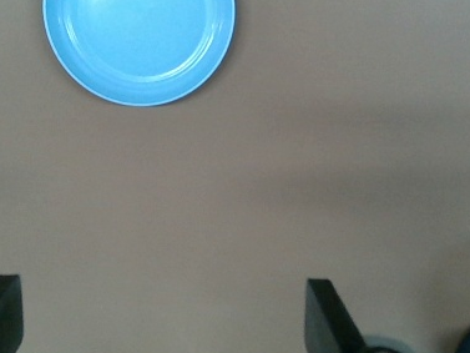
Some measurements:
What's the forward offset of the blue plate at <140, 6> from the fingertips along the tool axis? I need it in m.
0.37 meters
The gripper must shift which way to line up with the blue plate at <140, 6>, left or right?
left
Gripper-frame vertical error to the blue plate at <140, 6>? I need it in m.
up by 0.13 meters
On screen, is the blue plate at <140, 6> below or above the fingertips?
above
